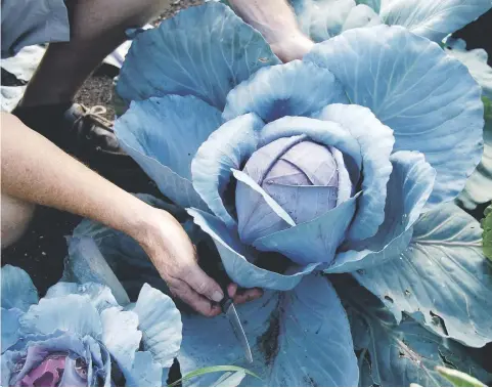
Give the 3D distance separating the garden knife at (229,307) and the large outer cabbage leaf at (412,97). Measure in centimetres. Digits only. 38.9
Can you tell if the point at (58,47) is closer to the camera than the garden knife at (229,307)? no
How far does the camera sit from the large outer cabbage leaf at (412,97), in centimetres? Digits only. 133.1
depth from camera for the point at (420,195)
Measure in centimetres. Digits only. 121.6
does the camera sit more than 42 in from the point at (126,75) yes
